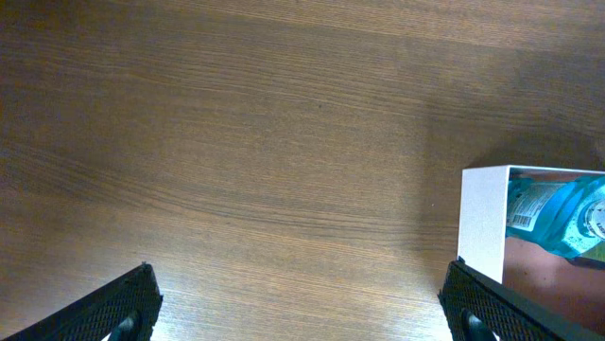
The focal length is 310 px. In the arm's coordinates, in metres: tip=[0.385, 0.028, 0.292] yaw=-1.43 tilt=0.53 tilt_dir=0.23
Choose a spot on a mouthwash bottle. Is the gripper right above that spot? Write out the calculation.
Mouthwash bottle: at (555, 209)
Going straight down, the gripper lands at: (314, 213)
Error right in the image: about 0.218 m
Error up in the image: about 0.014 m
Image right, in the arm's axes = (cos(yaw), sin(yaw)) = (cos(-1.43), sin(-1.43)) = (0.140, -0.990)
Image up, in the arm's axes = (-sin(yaw), cos(yaw)) = (0.990, 0.140)
Move = error right * image right + error up * image up = 0.218 * (0.140, -0.990) + 0.014 * (0.990, 0.140) = (0.044, -0.214) m
New position = tip + move = (0.385, 0.028) + (0.044, -0.214) = (0.429, -0.186) m
Length of the move = sqrt(0.044^2 + (-0.214)^2) = 0.218 m
Lined up (within 0.02 m)? 0.218 >= 0.02, so no
